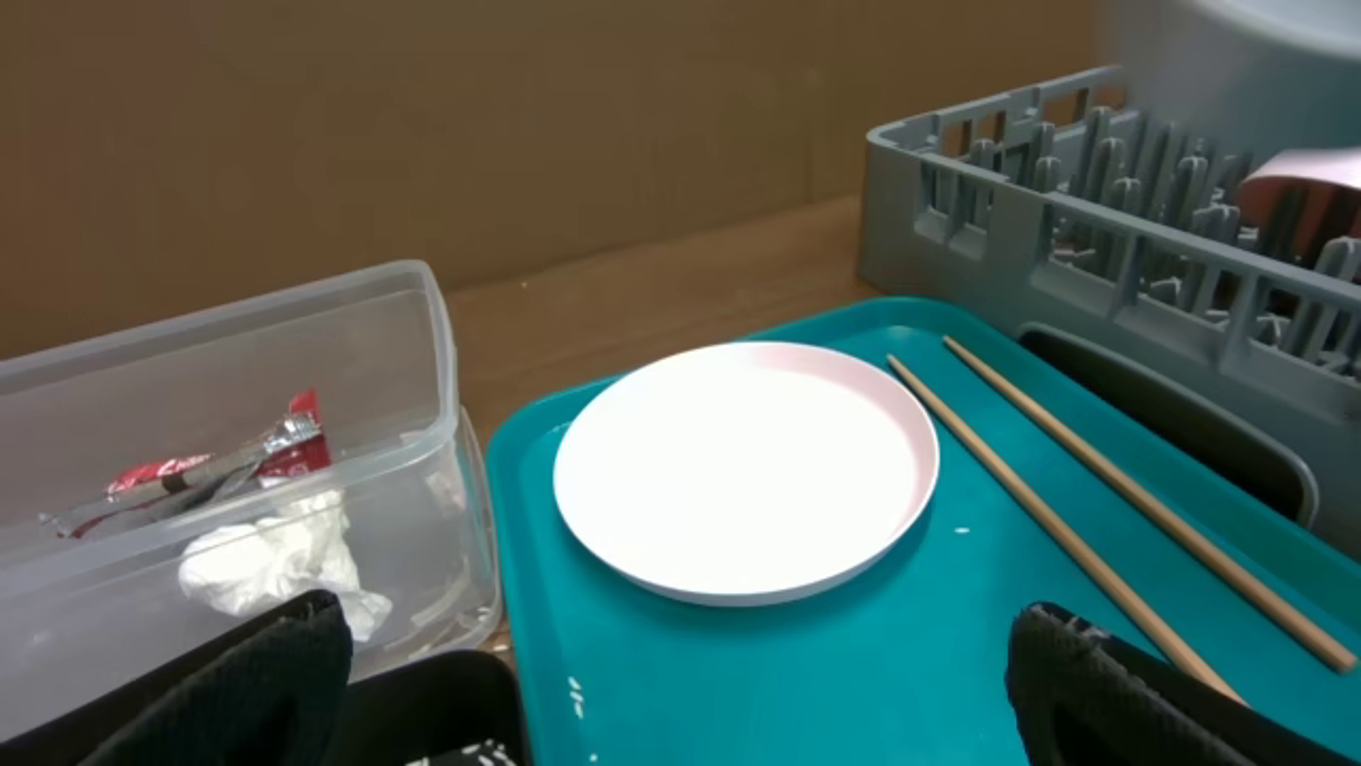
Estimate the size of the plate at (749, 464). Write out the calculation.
Physical span: about 18.3 cm
Opposite edges: (556, 474), (936, 474)
Span in pixels = 936 - 556 = 380 px
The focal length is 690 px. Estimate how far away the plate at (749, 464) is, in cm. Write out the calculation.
Distance = focal length * physical span / span in pixels = 690 * 18.3 / 380 = 33.2 cm
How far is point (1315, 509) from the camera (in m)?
0.275
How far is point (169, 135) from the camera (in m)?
0.481
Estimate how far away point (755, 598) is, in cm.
28.1
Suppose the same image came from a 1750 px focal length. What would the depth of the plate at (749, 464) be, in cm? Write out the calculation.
Distance = focal length * physical span / span in pixels = 1750 * 18.3 / 380 = 84.3 cm
